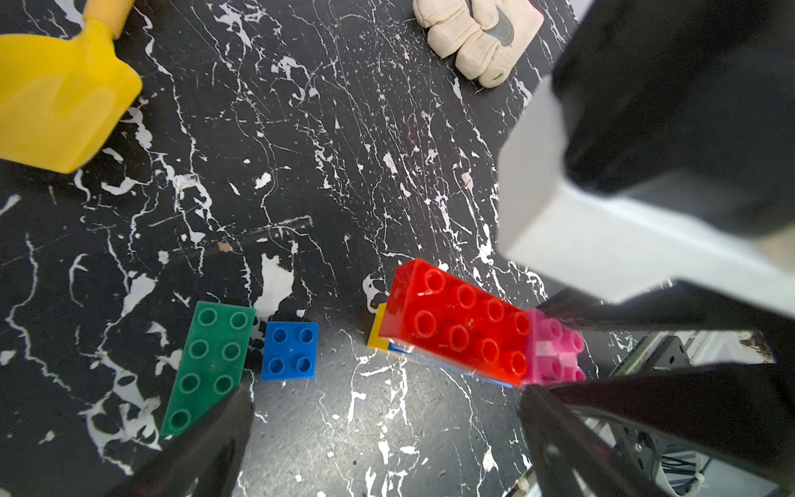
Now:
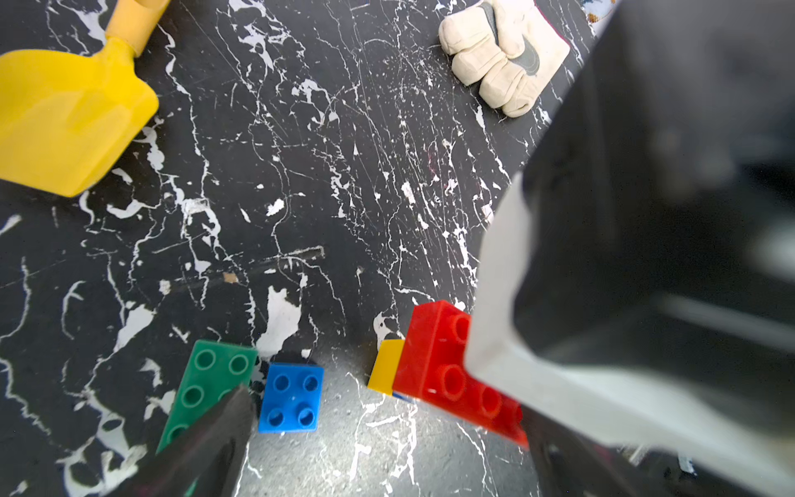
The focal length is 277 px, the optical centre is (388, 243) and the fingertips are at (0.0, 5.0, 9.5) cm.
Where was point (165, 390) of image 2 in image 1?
[172, 350]
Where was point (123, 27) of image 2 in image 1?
[99, 9]
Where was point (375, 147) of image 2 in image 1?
[356, 121]
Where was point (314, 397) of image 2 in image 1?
[311, 348]
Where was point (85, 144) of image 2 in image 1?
[74, 124]
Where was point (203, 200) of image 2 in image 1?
[192, 176]
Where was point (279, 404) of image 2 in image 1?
[278, 354]
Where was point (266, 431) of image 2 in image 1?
[268, 379]
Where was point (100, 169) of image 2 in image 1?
[91, 147]
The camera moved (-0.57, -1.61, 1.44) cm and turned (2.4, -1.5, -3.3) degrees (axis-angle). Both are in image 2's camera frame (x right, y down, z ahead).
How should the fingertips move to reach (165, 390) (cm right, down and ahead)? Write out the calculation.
Match in image 1: (172, 350)
Lens distortion: small
Corrected for the turn = (172, 350) rotated by (-2.4, 1.5, 3.3) degrees = (174, 349)
Disparity in y = 349 − 390 = -41 px
Pixels from centre = 349 − 243 = 106 px
Depth = (focal length × move down − pixels from centre × move ahead) / disparity = (277 × (-1.61) − 106 × 1.44) / (-41) = (-445.97 − 152.64) / (-41) = -598.61 / (-41) = 14.6 cm
Right of the camera ≈ -11.8 cm
Down from the camera ≈ 7.3 cm
From the fingertips = (right, down, depth) − fingertips = (-11.8, 7.3, 14.6) − (0.0, 5.0, 9.5) = (-11.8, 2.3, 5.1) cm
Would the fingertips close on that exact spot? no
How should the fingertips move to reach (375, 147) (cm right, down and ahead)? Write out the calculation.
Match in image 1: (356, 121)
Lens distortion: small, but non-square pixels can throw off triangulation
Estimated depth ≈ 24.4 cm
Right of the camera ≈ -1.1 cm
Down from the camera ≈ -7.9 cm
From the fingertips = (right, down, depth) − fingertips = (-1.1, -7.9, 24.4) − (0.0, 5.0, 9.5) = (-1.1, -12.9, 14.9) cm
Would the fingertips close on that exact spot? no
